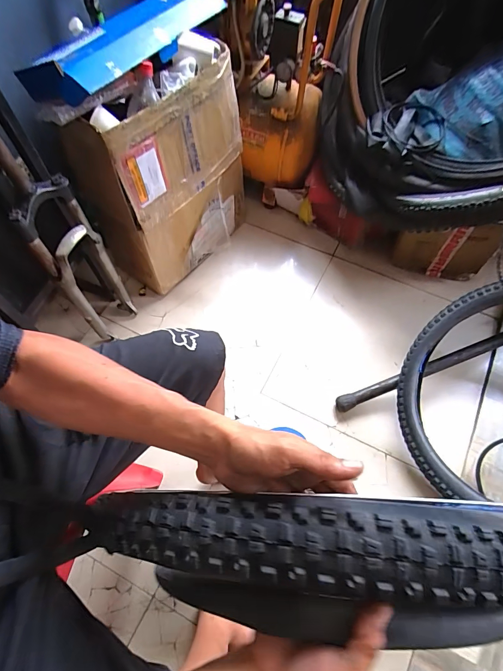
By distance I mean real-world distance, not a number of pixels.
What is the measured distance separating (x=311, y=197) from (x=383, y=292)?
409mm

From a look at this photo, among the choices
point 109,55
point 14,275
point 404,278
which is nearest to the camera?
point 109,55

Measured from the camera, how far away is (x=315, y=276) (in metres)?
1.259

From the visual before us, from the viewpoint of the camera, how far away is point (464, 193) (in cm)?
92.6

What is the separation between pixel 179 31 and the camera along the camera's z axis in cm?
86.3

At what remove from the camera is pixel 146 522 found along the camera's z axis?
0.296 metres

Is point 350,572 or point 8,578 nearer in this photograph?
point 350,572

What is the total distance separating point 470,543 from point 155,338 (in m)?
0.441

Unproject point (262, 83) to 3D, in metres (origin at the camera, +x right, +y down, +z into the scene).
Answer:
(0.028, -0.724, 1.115)

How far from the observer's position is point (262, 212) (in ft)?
4.465

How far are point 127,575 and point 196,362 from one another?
0.663 metres

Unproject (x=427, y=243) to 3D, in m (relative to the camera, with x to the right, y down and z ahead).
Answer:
(0.550, -0.270, 1.139)

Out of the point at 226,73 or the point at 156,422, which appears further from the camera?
the point at 226,73

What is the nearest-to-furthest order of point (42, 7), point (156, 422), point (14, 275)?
point (156, 422), point (42, 7), point (14, 275)

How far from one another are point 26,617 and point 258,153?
127.0 cm

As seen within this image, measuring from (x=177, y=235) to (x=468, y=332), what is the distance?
929mm

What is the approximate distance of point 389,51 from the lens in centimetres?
110.8

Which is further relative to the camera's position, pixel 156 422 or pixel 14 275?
pixel 14 275

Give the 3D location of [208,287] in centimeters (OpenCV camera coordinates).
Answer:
(-15.0, -14.8, 119.1)

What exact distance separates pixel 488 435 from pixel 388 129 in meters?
0.878

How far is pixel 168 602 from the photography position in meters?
0.733

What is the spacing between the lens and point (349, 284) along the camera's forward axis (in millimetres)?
1246

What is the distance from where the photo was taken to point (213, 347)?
0.526 m
